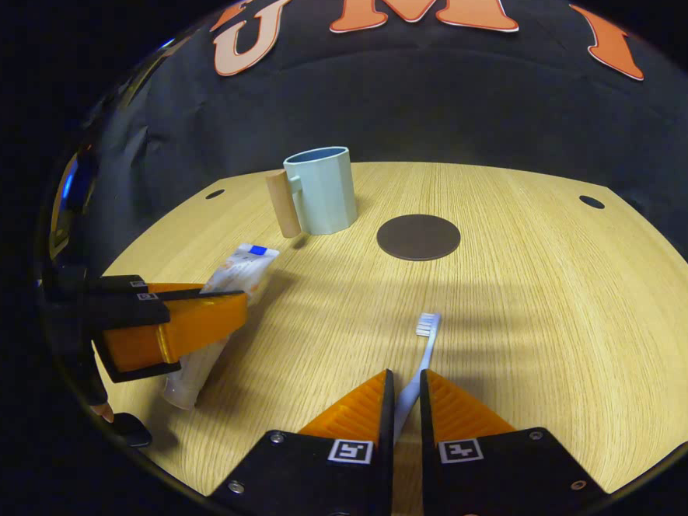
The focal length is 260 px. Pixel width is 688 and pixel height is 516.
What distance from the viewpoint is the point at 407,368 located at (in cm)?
13.5

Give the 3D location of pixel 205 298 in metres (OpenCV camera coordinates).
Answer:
(-0.094, 0.027, 0.145)

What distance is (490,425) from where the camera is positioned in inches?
2.57

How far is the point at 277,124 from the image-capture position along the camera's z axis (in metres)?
0.489

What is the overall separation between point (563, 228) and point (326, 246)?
280mm

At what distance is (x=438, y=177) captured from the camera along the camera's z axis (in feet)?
1.209

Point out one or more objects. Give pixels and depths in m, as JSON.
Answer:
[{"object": "tube", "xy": [239, 268], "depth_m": 0.172}, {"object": "white toothbrush", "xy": [428, 327], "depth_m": 0.154}, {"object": "cup", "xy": [321, 190], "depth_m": 0.235}, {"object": "round wooden table", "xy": [563, 308], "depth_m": 0.133}]

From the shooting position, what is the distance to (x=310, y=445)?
6.3cm

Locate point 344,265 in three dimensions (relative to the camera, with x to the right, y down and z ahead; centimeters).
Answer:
(0.0, 0.8, 22.7)

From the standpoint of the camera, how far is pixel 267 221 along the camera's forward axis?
33.2 cm

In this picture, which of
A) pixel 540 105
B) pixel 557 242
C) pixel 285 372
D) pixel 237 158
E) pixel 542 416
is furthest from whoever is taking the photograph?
pixel 237 158

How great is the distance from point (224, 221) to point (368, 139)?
1.055ft

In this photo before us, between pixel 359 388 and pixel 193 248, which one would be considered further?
pixel 193 248

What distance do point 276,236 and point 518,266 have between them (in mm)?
261

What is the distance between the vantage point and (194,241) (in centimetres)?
34.3

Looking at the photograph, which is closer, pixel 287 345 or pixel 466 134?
pixel 287 345

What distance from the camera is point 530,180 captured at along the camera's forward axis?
1.075 feet

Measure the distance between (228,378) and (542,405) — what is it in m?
0.213
